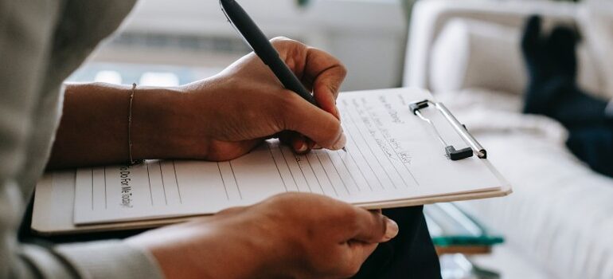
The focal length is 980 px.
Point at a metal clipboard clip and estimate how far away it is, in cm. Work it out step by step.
Location: (455, 126)
Edges: (417, 101), (485, 158)
Size in pixels = √((485 - 417)² + (158 - 101)²) = 89 px
True size ≈ 6.2 cm
Distance = focal length × true size / size in pixels = 980 × 6.2 / 89 = 68.3 cm
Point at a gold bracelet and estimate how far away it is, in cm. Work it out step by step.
Location: (130, 128)
Edges: (131, 164), (132, 84)
Size in pixels = √((132 - 131)² + (164 - 84)²) = 80 px
True size ≈ 5.4 cm
Distance = focal length × true size / size in pixels = 980 × 5.4 / 80 = 66.2 cm
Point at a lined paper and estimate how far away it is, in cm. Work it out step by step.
Location: (278, 170)
Edges: (77, 198), (475, 157)
Size in pixels = √((475 - 77)² + (198 - 157)²) = 400 px
True size ≈ 26.5 cm
Distance = focal length × true size / size in pixels = 980 × 26.5 / 400 = 64.9 cm
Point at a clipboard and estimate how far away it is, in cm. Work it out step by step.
Location: (63, 184)
Edges: (35, 212), (481, 148)
Size in pixels = √((481 - 35)² + (212 - 148)²) = 451 px
True size ≈ 28.2 cm
Distance = focal length × true size / size in pixels = 980 × 28.2 / 451 = 61.3 cm
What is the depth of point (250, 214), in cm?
57.5
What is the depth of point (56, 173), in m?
0.649
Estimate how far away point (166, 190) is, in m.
0.628
